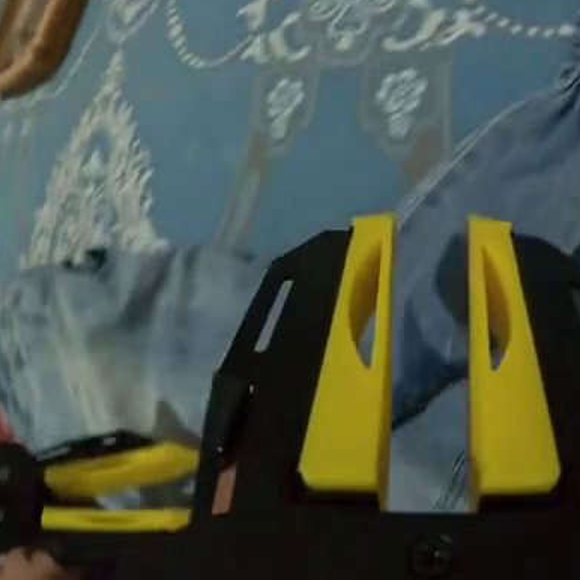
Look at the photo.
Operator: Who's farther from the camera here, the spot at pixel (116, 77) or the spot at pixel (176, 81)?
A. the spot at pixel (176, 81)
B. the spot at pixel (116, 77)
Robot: B
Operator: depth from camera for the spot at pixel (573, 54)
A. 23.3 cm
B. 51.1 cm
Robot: A
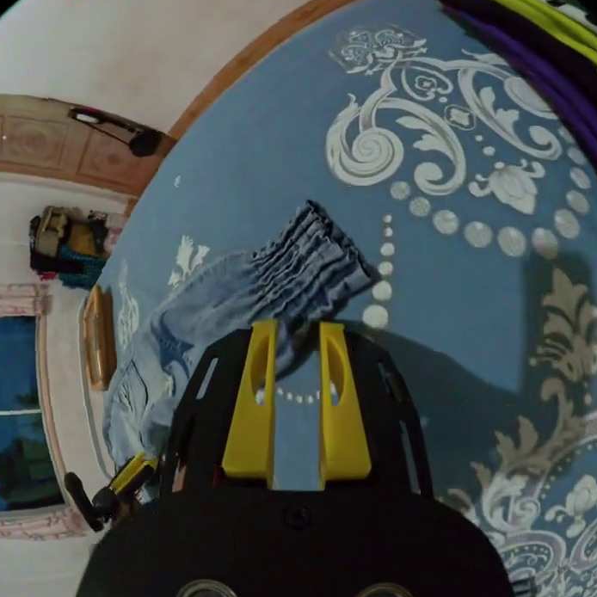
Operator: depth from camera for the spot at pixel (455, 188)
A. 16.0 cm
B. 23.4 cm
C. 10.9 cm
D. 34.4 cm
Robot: A
